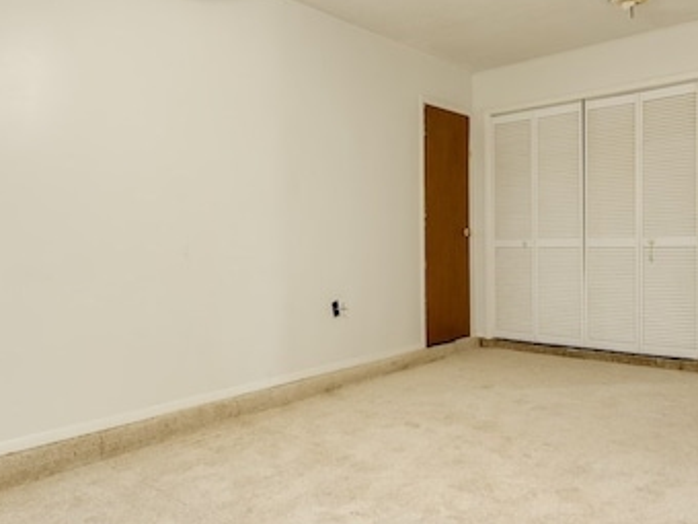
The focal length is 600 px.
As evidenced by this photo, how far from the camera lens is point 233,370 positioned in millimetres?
3257

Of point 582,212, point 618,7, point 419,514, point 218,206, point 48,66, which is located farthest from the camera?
point 582,212

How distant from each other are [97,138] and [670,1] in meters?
3.50

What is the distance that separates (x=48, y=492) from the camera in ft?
7.37

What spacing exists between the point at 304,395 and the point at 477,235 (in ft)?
7.85

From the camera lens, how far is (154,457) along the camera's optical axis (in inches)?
103

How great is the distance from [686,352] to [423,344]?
71.7 inches

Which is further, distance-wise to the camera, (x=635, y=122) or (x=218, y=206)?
(x=635, y=122)

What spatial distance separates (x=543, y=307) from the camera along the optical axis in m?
4.98

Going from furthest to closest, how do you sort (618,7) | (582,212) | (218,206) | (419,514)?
(582,212) → (618,7) → (218,206) → (419,514)

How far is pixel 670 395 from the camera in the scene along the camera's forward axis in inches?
143

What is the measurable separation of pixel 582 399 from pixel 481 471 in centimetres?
136

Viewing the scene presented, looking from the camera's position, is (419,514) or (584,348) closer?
(419,514)

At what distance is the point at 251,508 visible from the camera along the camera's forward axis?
210 centimetres

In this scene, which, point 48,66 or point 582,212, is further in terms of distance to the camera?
point 582,212

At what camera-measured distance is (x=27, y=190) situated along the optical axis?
2411 mm

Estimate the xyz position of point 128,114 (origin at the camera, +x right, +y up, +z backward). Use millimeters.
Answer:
(-1050, 700, -2756)

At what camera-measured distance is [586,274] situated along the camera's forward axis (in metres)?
4.75

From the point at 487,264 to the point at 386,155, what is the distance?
152cm

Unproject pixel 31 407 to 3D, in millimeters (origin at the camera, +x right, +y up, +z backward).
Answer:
(-1325, -606, -2424)

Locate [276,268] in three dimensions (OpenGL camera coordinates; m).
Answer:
(-0.44, -0.03, -3.51)

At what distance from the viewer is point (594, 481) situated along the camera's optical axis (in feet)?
7.70

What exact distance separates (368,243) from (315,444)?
173 centimetres
